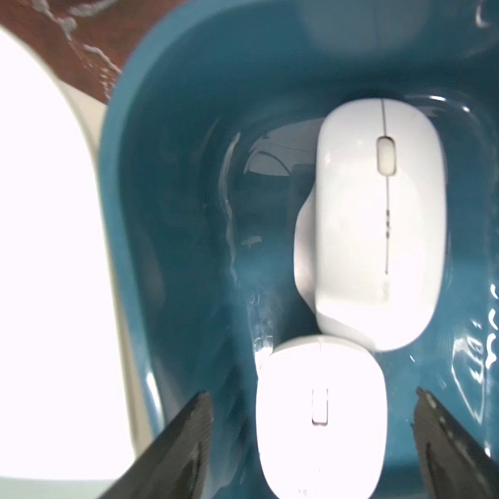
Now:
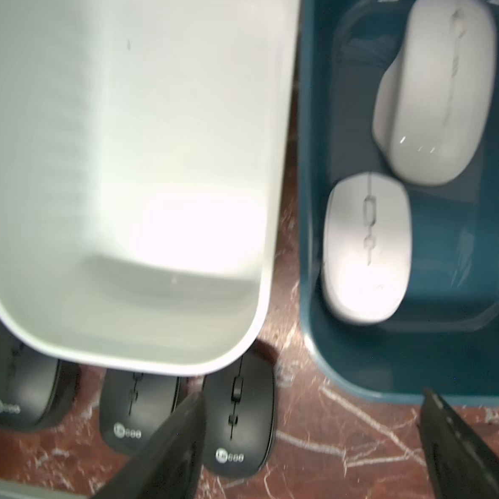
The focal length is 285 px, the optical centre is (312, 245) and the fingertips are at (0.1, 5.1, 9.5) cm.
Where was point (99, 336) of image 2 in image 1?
out of view
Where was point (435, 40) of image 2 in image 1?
[357, 185]
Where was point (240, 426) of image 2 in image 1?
out of view
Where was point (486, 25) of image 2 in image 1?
[429, 139]
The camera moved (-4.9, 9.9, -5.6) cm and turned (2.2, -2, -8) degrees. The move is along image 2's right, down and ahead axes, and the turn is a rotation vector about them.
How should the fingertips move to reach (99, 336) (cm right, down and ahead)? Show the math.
Match in image 1: out of view, so can't triangulate
Depth by eye ≈ 17.9 cm
Right of the camera ≈ -13.4 cm
Down from the camera ≈ 5.4 cm
Offset = (right, down, depth) - fingertips = (-13.4, 5.4, 17.9) - (0.1, 5.1, 9.5) = (-13.5, 0.3, 8.4) cm
Between the fingers? no
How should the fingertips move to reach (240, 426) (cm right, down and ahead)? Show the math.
Match in image 1: out of view, so can't triangulate
Depth by eye ≈ 20.9 cm
Right of the camera ≈ -5.3 cm
Down from the camera ≈ 12.5 cm
Offset = (right, down, depth) - fingertips = (-5.3, 12.5, 20.9) - (0.1, 5.1, 9.5) = (-5.4, 7.4, 11.4) cm
Between the fingers? no
